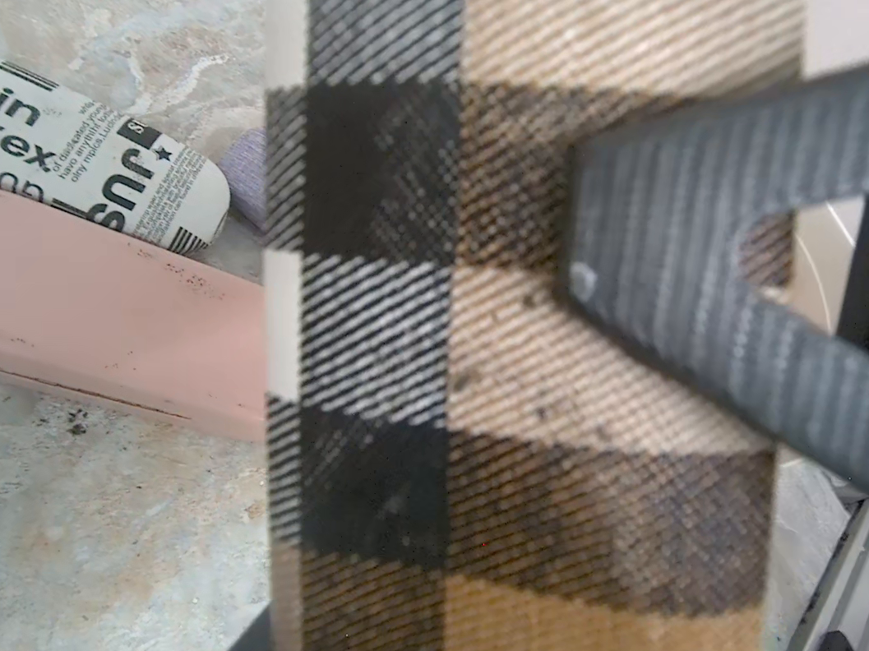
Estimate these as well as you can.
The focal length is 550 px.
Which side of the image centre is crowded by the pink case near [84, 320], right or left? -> left
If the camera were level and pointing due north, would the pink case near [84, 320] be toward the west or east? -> west
